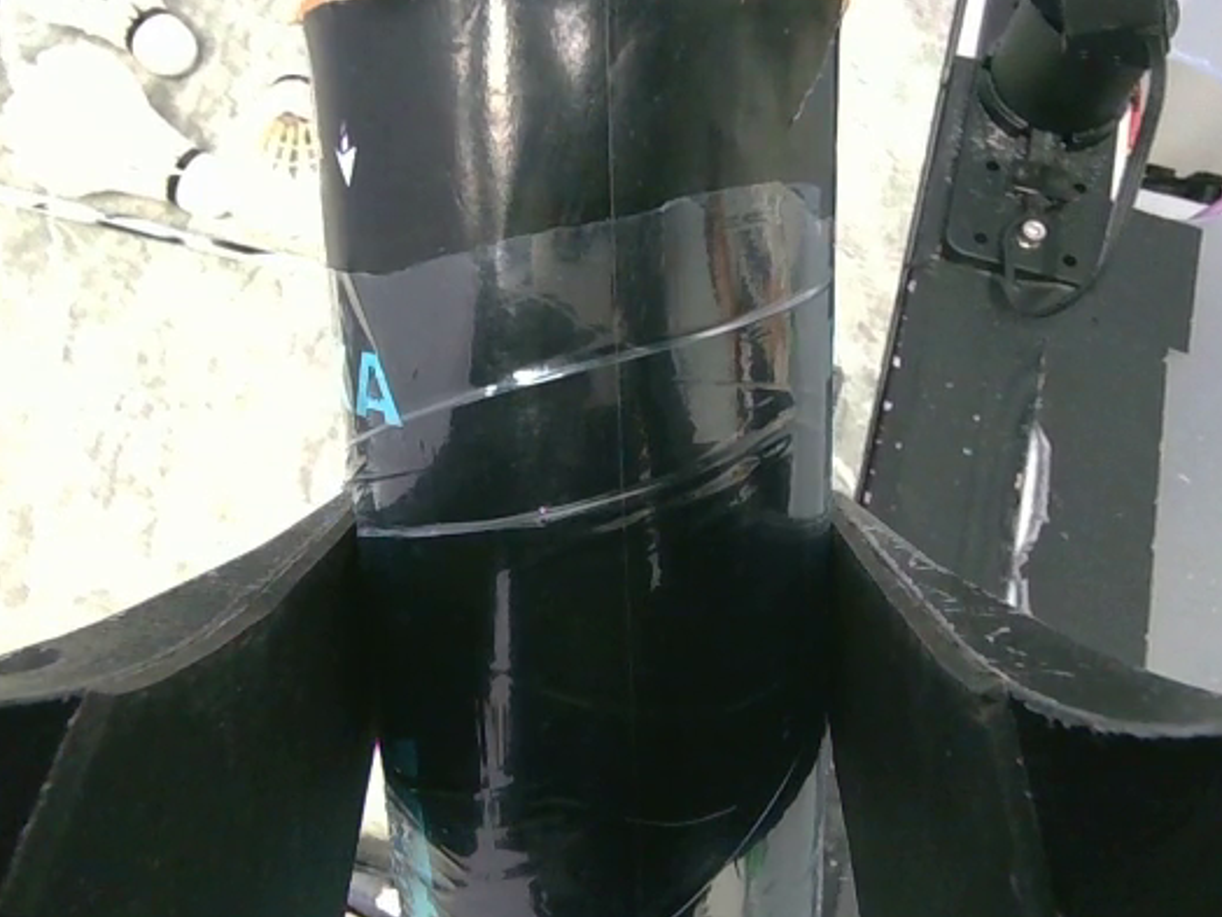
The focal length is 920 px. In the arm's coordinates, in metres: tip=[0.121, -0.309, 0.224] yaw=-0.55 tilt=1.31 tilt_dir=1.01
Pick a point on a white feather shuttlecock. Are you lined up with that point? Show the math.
White feather shuttlecock: pixel (82, 129)
Going straight down, the gripper lands at: (615, 506)
Offset right in the picture ≈ -0.230 m
Offset up in the picture ≈ 0.209 m
Picture right, in the arm's axes = (cos(yaw), sin(yaw)) = (cos(-0.55), sin(-0.55)) = (0.853, -0.523)
Picture up, in the arm's axes = (-sin(yaw), cos(yaw)) = (0.523, 0.853)
Move = offset right · picture right + offset up · picture up = -0.230 · (0.853, -0.523) + 0.209 · (0.523, 0.853) = (-0.087, 0.299) m
Goal = tip + move = (0.121, -0.309) + (-0.087, 0.299) = (0.034, -0.010) m
Distance to move = √((-0.087)² + 0.299²) = 0.311 m
Lined up (within 0.02 m)? 0.311 ≥ 0.02, so no
